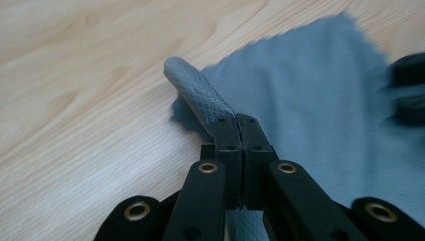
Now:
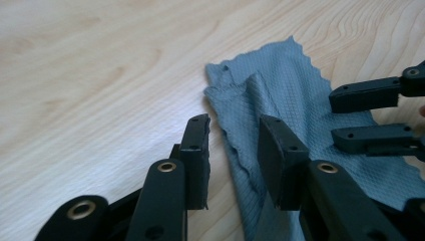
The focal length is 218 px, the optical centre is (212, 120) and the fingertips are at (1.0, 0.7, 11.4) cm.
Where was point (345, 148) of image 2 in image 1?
[409, 118]
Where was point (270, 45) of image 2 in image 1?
[320, 21]
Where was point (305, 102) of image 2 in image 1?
[361, 76]
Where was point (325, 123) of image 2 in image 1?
[383, 94]
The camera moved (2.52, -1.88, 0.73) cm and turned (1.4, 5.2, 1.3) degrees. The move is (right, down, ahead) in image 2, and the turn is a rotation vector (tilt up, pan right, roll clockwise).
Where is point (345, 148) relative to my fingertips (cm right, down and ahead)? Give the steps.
Same point in image 1: (409, 118)
Lens distortion: small
Corrected for the turn = (409, 118) rotated by (-1.4, -5.2, -1.3) degrees = (376, 119)
Disparity in x = 376 - 345 = 31 px
Pixels from centre = 376 - 212 = 164 px
Depth = (focal length * move right - pixels from centre * move ahead) / disparity = (218 * 2.52 - 164 * 0.73) / 31 = (549.36 - 119.72) / 31 = 429.64 / 31 = 13.9 cm
Right of the camera = (x - centre x) * depth / focal length = (345 - 212) * 13.9 / 218 = 8.5 cm
Down from the camera = (y - centre y) * depth / focal length = (148 - 120) * 13.9 / 218 = 1.8 cm
From the fingertips = (right, down, depth) - fingertips = (8.5, 1.8, 13.9) - (1.0, 0.7, 11.4) = (7.5, 1.1, 2.5) cm
Between the fingers? no
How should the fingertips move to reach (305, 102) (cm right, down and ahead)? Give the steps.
Same point in image 1: (361, 76)
Lens distortion: small
Corrected for the turn = (361, 76) rotated by (-1.4, -5.2, -1.3) degrees = (332, 81)
Disparity in x = 332 - 305 = 27 px
Pixels from centre = 332 - 212 = 120 px
Depth = (focal length * move right - pixels from centre * move ahead) / disparity = (218 * 2.52 - 120 * 0.73) / 27 = (549.36 - 87.6) / 27 = 461.76 / 27 = 17.1 cm
Right of the camera = (x - centre x) * depth / focal length = (305 - 212) * 17.1 / 218 = 7.3 cm
Down from the camera = (y - centre y) * depth / focal length = (102 - 120) * 17.1 / 218 = -1.4 cm
From the fingertips = (right, down, depth) - fingertips = (7.3, -1.4, 17.1) - (1.0, 0.7, 11.4) = (6.3, -2.1, 5.7) cm
Between the fingers? no
